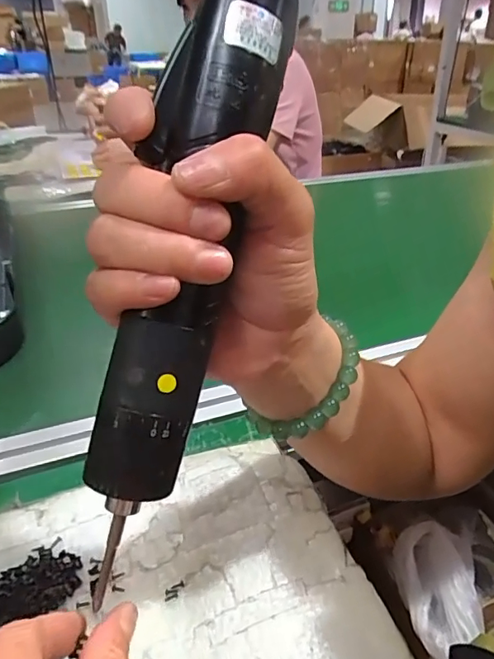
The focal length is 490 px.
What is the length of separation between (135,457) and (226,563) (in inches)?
6.06

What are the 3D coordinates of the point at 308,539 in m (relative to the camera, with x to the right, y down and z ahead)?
(0.038, 0.128, 0.307)

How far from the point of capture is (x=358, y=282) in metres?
0.70

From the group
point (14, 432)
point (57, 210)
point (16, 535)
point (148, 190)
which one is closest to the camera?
point (148, 190)

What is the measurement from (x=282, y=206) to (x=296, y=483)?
233 mm

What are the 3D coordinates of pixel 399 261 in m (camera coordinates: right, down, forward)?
(0.221, -0.099, 0.697)

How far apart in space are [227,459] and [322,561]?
0.10 m

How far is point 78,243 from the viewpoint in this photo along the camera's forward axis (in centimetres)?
87.5

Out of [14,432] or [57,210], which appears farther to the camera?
[57,210]

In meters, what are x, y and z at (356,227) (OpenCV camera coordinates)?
(0.148, -0.138, 0.648)

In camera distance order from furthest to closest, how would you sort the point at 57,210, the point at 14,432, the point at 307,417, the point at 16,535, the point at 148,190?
the point at 57,210 > the point at 14,432 > the point at 16,535 > the point at 307,417 > the point at 148,190

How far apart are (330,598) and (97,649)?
0.458 ft

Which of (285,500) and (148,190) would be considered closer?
(148,190)

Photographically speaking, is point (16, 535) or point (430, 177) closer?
point (16, 535)

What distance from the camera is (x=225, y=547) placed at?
11.87 inches

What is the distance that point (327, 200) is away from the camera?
60.1 centimetres

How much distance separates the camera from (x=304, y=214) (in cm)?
17.9

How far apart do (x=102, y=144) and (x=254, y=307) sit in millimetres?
1033

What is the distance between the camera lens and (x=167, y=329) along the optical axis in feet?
0.55

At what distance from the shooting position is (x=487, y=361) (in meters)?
0.25

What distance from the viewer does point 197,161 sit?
0.16 meters

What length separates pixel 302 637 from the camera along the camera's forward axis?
0.26m

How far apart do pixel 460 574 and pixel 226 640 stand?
0.79 metres
